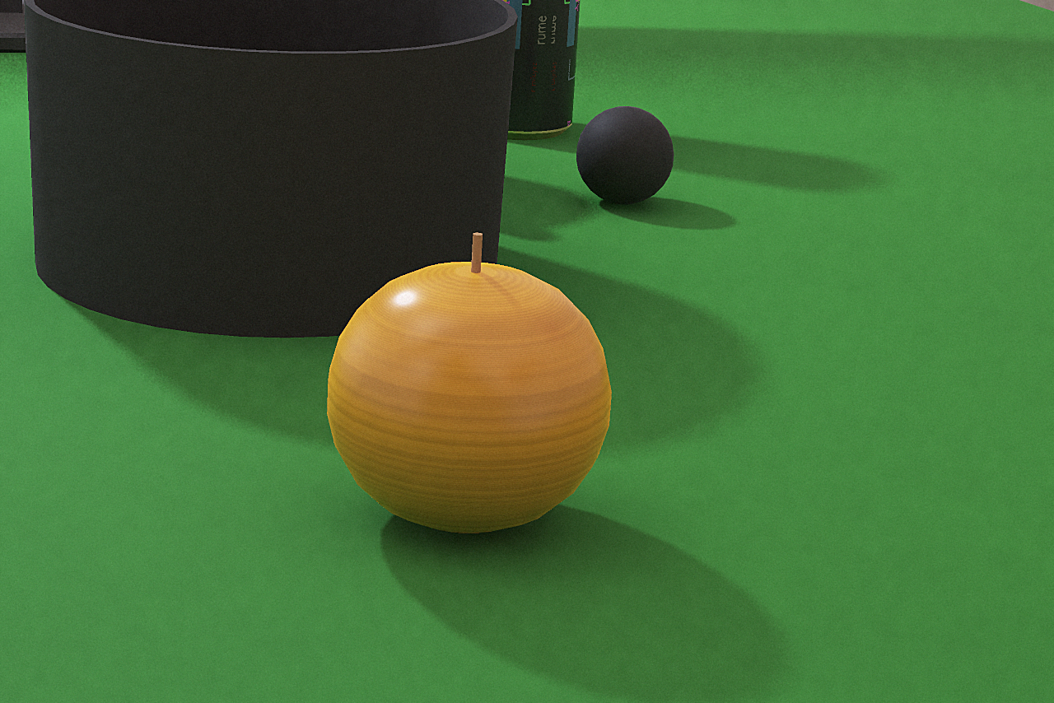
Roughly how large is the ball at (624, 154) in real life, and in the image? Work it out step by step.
Physical size ≈ 3.9 cm
Opposite edges: (624, 106), (624, 203)
Size in pixels = 203 - 106 = 97 px
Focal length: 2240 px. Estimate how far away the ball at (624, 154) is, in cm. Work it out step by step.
Depth = focal length * physical size / size in pixels = 2240 * 3.9 / 97 = 90.1 cm
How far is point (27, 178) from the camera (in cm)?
90.2
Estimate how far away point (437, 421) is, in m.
0.56
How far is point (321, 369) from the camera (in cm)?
70.8
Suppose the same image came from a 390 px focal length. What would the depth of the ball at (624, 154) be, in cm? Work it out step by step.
Depth = focal length * physical size / size in pixels = 390 * 3.9 / 97 = 15.7 cm
